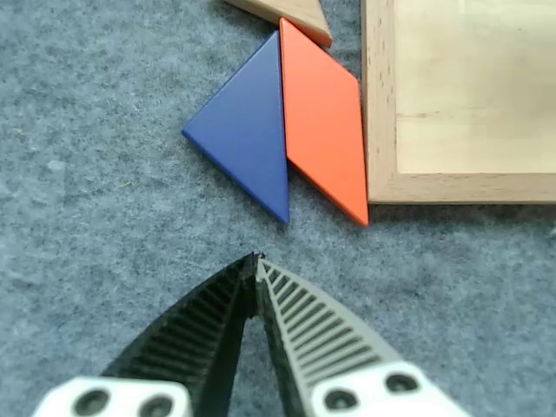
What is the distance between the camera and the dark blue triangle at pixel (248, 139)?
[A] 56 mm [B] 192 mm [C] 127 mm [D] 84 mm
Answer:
C
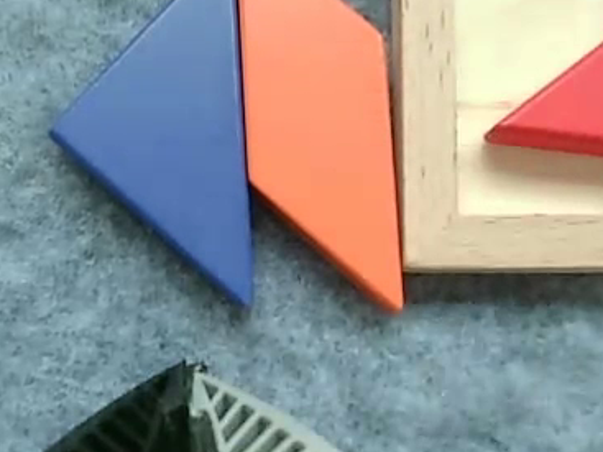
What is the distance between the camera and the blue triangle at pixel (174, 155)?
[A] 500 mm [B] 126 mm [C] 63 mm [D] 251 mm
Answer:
B
